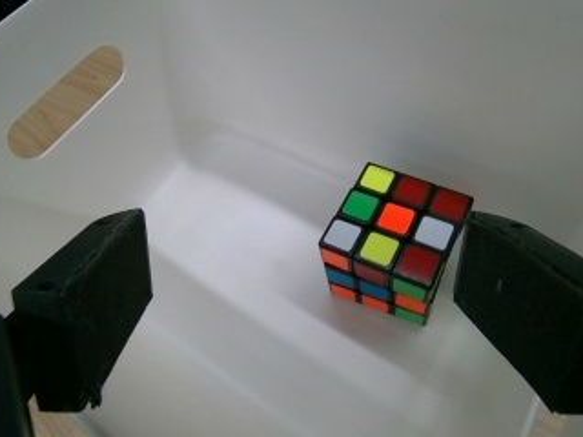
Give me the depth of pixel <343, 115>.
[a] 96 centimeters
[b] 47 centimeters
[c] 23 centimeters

[c]

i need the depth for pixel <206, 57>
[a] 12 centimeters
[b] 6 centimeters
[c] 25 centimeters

[c]

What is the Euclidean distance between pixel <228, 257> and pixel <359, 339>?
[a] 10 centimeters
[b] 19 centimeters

[a]

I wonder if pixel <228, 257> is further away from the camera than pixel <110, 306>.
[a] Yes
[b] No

[a]

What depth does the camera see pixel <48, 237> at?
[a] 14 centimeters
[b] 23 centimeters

[b]

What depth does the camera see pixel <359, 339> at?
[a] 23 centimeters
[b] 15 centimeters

[a]

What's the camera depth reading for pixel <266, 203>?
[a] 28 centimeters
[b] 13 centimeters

[a]

